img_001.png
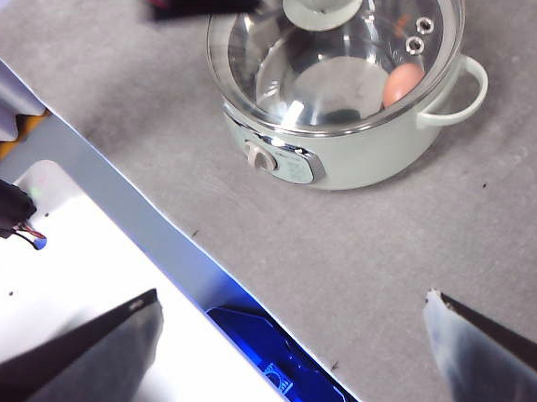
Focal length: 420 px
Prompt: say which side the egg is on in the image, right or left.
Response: right

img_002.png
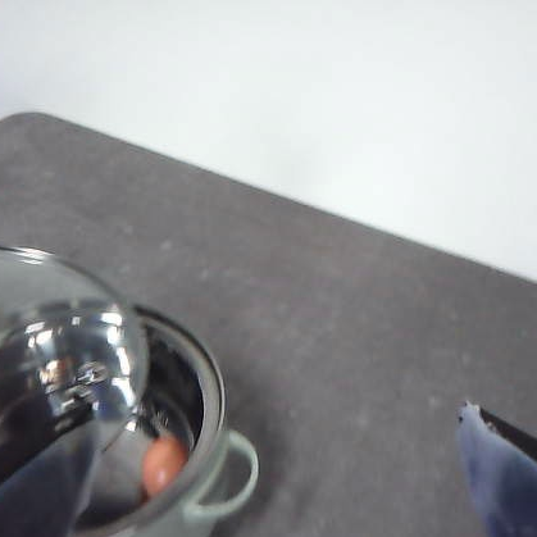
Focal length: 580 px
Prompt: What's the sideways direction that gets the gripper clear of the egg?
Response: right

